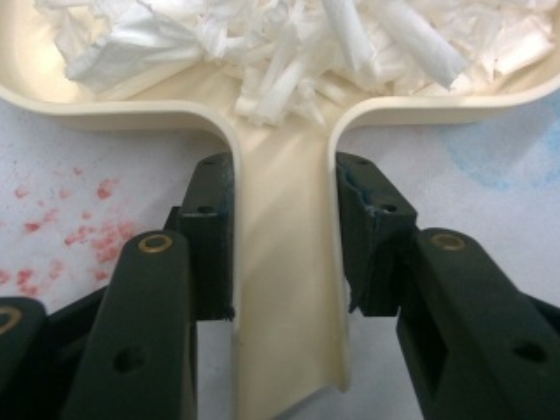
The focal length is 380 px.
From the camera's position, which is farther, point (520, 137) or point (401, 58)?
point (520, 137)

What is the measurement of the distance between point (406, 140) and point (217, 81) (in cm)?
6.1

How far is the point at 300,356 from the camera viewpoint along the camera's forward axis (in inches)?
3.75

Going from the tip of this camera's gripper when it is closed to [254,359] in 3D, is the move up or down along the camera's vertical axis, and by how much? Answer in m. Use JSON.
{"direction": "down", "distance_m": 0.042}

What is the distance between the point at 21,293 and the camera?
0.366 feet

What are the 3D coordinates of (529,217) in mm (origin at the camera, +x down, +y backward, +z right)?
(2, -119, 76)

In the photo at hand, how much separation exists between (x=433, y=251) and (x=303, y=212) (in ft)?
0.130

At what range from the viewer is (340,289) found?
9.3cm

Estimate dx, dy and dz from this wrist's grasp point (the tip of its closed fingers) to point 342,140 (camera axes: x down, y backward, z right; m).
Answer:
(-0.016, -0.004, 0.018)

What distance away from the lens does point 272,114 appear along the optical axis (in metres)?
0.099

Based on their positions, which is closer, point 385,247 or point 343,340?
point 385,247

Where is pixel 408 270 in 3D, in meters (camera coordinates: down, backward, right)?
(0.011, -0.072, 0.024)

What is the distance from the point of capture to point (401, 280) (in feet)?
0.245

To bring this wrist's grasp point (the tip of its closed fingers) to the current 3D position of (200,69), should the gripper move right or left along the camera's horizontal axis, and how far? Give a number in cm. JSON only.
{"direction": "left", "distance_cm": 2.2}

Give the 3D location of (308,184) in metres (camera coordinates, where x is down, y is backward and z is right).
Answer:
(-0.007, -0.101, 0.008)

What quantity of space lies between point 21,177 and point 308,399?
109mm

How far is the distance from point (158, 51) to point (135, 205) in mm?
46

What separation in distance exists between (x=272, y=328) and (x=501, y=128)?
9.4 cm

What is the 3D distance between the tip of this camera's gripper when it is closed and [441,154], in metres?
0.054

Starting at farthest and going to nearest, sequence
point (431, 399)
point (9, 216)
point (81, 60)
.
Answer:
point (9, 216) → point (81, 60) → point (431, 399)

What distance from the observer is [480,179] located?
120 mm

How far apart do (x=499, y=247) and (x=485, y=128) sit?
0.037 m

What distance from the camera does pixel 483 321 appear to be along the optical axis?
53 millimetres

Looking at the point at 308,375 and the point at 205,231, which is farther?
the point at 308,375

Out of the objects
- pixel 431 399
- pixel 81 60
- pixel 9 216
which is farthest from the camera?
pixel 9 216

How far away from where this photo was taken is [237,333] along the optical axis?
0.092 meters

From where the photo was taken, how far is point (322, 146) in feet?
0.337
